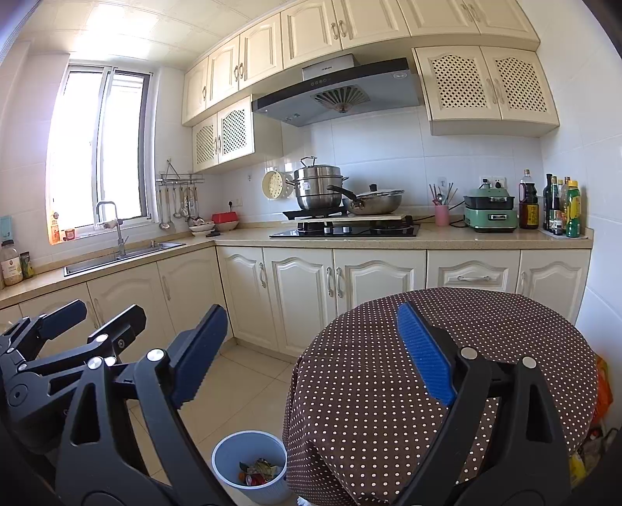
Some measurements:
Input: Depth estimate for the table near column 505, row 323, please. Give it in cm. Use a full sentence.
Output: In this image, the depth of the table near column 505, row 323 is roughly 34.5 cm.
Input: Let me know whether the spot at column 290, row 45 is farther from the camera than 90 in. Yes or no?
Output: no
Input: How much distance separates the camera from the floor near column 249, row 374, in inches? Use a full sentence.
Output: The depth of the floor near column 249, row 374 is 49.4 in.
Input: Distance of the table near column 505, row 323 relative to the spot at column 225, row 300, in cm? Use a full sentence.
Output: Going straight from the spot at column 225, row 300 to the table near column 505, row 323 covers 154.2 cm.
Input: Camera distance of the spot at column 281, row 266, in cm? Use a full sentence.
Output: The z-distance from the camera to the spot at column 281, row 266 is 121.1 cm.
